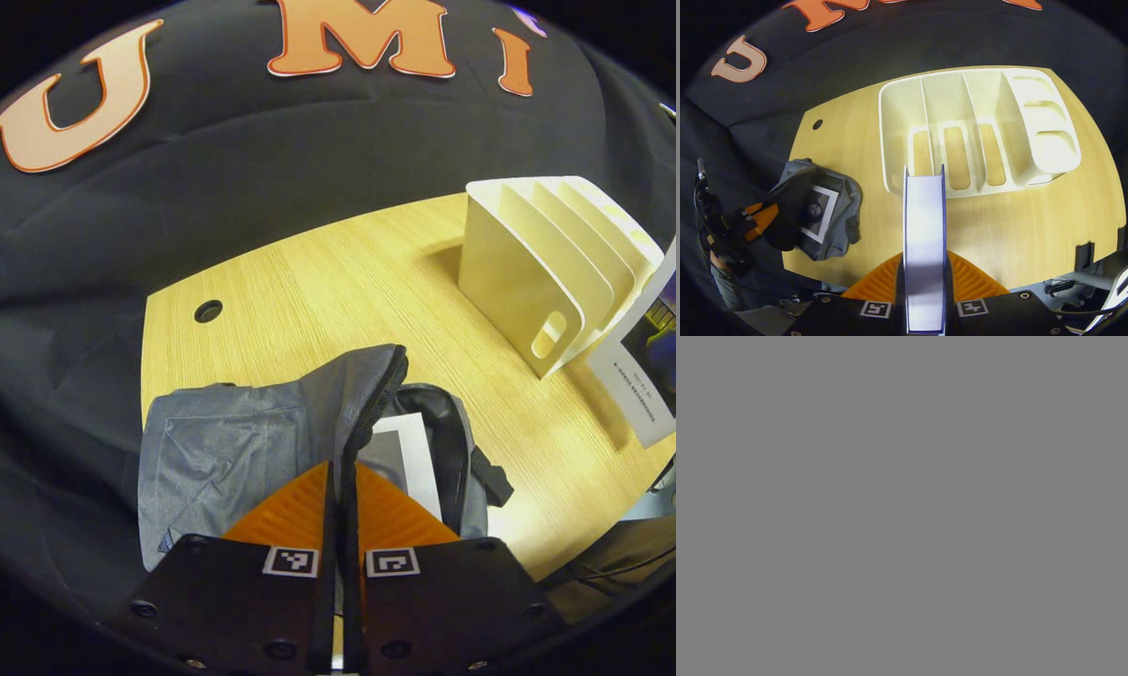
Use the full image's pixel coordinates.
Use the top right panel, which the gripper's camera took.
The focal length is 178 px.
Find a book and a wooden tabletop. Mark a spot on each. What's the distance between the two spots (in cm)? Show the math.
Book: pixel (924, 240), depth ~ 12.6 cm
Wooden tabletop: pixel (1040, 230), depth ~ 31.7 cm
Gap in the image plane ~ 27.4 cm
Depth gap = 31.7 - 12.6 = 19.1 cm
Distance = sqrt(gap in the image plane**2 + depth gap**2) = sqrt(27.4**2 + 19.1**2) = 33.4 cm
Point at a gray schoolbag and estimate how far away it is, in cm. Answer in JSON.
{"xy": [844, 201], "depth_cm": 41.0}
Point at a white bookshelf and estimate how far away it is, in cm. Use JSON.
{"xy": [1008, 85], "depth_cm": 25.8}
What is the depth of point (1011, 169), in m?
0.364
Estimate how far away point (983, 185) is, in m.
0.375
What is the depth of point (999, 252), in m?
0.330
